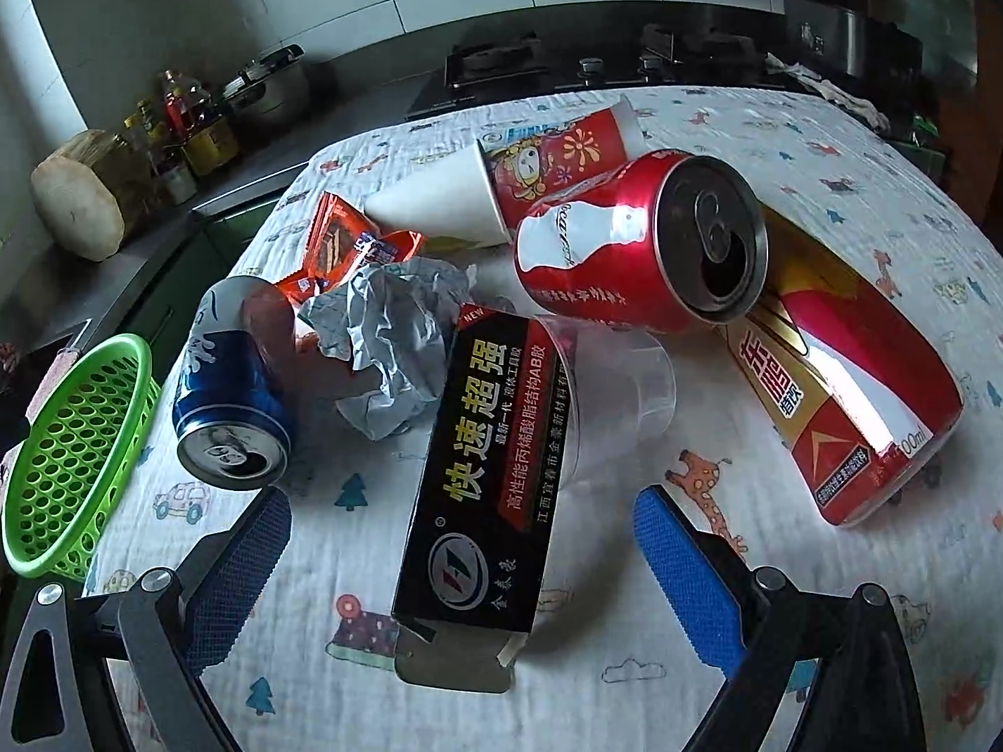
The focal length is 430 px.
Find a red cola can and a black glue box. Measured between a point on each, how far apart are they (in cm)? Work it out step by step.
Red cola can: pixel (636, 243), depth ≈ 11.5 cm
Black glue box: pixel (495, 454), depth ≈ 13.3 cm
Difference across the image ≈ 7.5 cm
Depth difference = 13.3 - 11.5 = 1.8 cm
Straight-line distance = √(difference across the image² + depth difference²) = √(7.5² + 1.8²) = 7.7 cm
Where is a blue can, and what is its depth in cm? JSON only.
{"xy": [228, 383], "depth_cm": 17.1}
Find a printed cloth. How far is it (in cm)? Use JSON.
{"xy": [601, 700], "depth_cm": 10.9}
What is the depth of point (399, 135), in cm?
51.5
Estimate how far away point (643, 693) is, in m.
0.106
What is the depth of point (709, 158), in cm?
10.7
